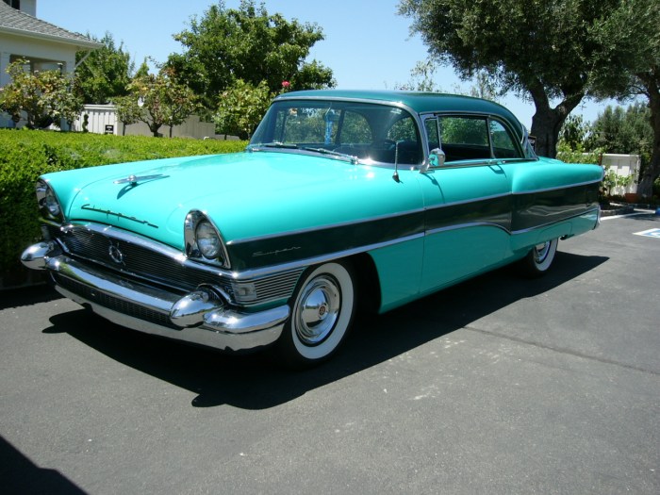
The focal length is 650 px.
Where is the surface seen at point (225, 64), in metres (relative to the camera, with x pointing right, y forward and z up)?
(-3.95, 24.83, 6.93)

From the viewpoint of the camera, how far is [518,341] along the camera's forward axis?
458cm

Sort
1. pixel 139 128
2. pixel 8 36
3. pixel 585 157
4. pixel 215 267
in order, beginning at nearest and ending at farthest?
pixel 215 267
pixel 585 157
pixel 8 36
pixel 139 128

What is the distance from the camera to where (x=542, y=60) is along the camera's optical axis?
11.6 metres

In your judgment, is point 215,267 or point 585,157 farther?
point 585,157

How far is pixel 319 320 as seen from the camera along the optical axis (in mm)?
3844

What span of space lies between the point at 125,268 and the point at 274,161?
138 cm

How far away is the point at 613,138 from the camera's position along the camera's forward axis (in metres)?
23.1

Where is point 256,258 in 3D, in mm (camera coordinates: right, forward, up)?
(-362, 3240, -56)

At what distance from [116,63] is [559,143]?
104ft

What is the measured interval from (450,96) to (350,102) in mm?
954

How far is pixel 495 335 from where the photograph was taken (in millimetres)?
4699

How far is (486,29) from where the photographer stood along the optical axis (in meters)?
11.7

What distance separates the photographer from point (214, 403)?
11.0ft

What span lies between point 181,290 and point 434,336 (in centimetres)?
197

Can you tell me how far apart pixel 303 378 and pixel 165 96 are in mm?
15783

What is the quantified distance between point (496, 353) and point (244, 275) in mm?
1982

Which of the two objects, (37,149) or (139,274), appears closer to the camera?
(139,274)

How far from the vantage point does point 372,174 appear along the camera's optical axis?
420cm

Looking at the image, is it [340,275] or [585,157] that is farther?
[585,157]

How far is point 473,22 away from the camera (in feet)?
38.3

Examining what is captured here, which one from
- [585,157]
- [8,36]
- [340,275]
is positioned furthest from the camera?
[8,36]

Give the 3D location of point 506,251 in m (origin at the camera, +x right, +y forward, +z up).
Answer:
(1.46, 5.39, -0.03)
